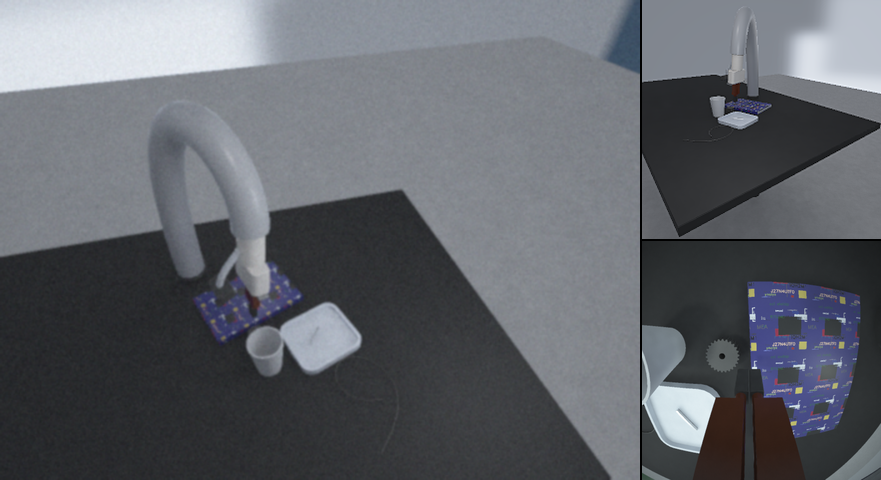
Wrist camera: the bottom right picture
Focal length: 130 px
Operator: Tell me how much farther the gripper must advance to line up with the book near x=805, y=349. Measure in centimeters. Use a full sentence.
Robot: To be level with the book near x=805, y=349, the gripper must still advance 3.6 centimeters.
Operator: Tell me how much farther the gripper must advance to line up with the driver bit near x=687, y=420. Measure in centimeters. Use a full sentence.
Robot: To be level with the driver bit near x=687, y=420, the gripper must still advance 2.6 centimeters.
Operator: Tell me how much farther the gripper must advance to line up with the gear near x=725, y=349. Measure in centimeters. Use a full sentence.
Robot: To be level with the gear near x=725, y=349, the gripper must still advance 2.8 centimeters.
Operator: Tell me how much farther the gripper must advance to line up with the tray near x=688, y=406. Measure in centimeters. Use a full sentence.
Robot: To be level with the tray near x=688, y=406, the gripper must still advance 3.5 centimeters.
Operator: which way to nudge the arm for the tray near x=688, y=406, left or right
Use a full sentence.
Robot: Aligning the TCP with the tray near x=688, y=406 requires a shift to the left.
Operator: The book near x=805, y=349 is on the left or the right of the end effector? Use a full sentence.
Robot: Aligning the TCP with the book near x=805, y=349 requires a shift to the right.
